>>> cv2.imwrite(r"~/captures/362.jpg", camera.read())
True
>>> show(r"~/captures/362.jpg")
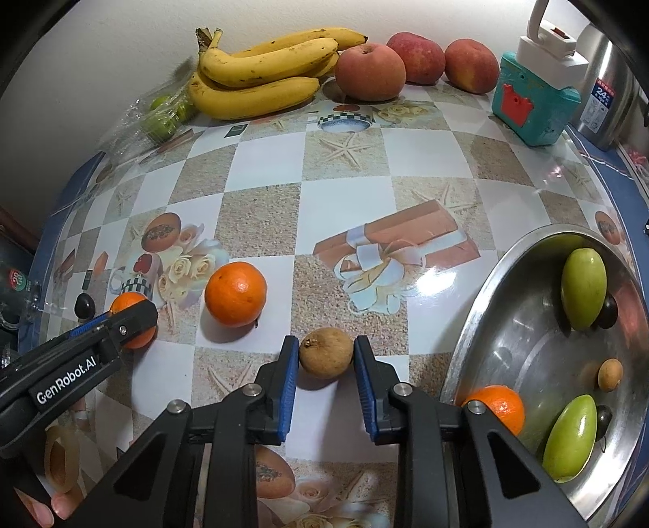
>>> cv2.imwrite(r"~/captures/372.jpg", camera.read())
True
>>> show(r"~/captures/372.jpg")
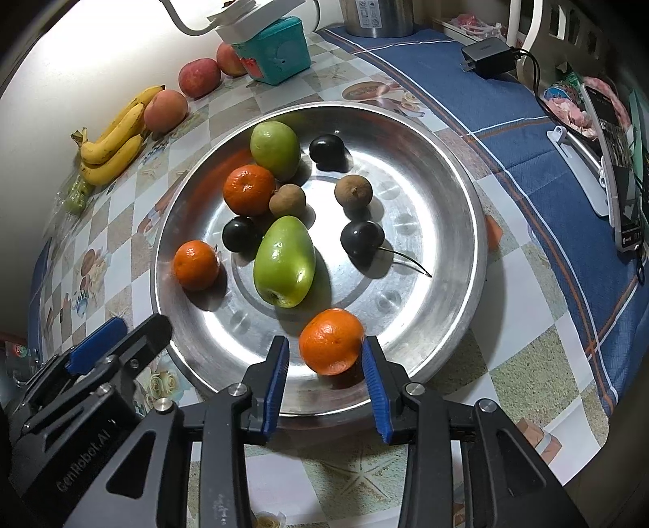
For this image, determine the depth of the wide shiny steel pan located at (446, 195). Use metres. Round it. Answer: 0.14 m
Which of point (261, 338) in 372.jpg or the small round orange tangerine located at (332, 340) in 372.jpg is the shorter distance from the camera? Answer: The small round orange tangerine located at (332, 340) in 372.jpg
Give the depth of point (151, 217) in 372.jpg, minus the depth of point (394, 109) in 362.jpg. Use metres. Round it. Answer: 0.03 m
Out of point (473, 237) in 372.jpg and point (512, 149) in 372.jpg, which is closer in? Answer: Point (473, 237) in 372.jpg
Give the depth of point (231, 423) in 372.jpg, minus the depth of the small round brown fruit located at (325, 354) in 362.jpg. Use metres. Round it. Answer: -0.05 m
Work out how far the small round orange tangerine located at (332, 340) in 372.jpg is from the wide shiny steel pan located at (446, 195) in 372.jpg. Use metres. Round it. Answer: 0.11 m
